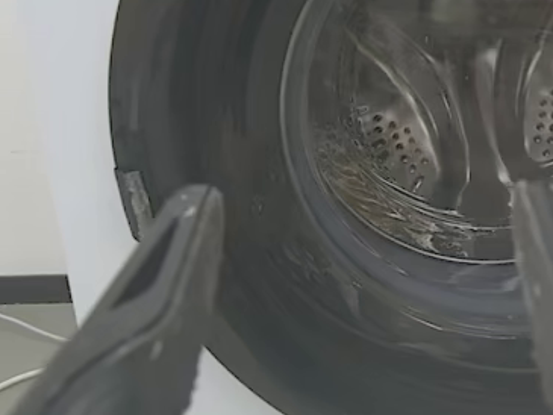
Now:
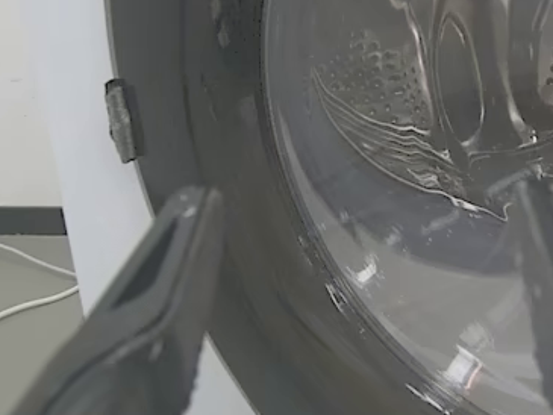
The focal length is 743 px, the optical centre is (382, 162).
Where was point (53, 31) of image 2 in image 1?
[61, 110]
